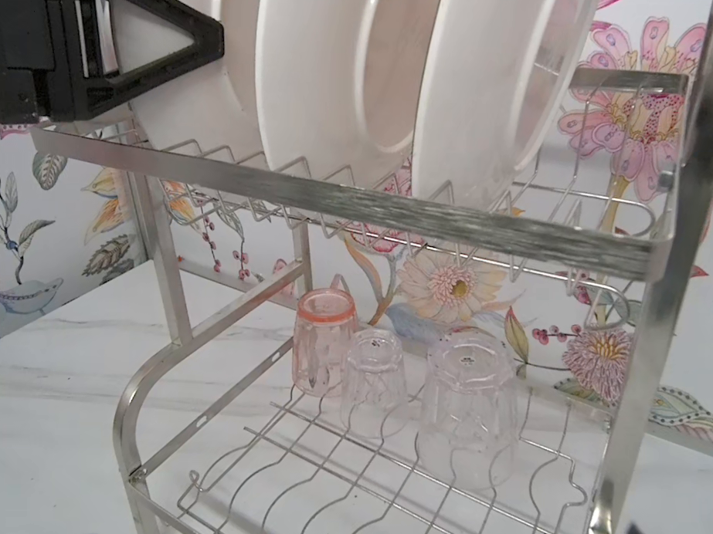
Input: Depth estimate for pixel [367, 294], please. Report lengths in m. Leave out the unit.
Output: 0.720
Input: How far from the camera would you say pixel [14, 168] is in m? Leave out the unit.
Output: 0.718
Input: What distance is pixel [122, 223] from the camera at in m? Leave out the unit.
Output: 0.877
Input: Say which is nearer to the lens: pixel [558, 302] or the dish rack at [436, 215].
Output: dish rack at [436, 215]
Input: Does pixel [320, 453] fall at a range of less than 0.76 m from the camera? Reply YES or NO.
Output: YES
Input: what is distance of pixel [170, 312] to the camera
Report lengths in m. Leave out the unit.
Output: 0.397
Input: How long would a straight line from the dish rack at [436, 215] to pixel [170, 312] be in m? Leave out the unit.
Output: 0.292
